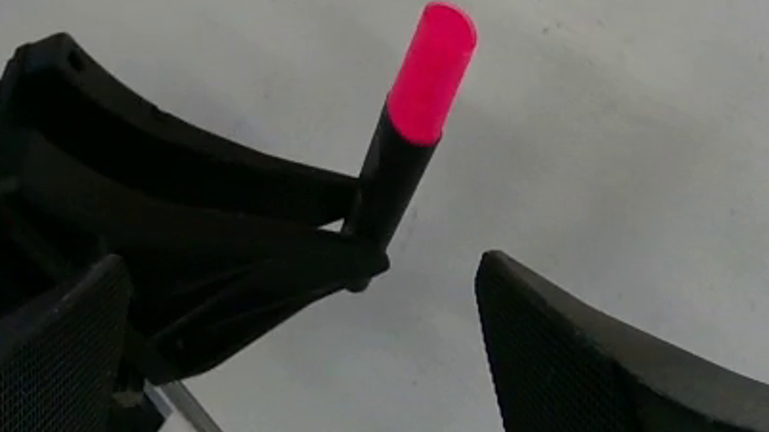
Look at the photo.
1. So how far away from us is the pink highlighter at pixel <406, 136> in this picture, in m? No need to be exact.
I'd say 0.22 m.
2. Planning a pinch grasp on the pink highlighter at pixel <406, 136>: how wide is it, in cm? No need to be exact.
About 2 cm, judging by the image.
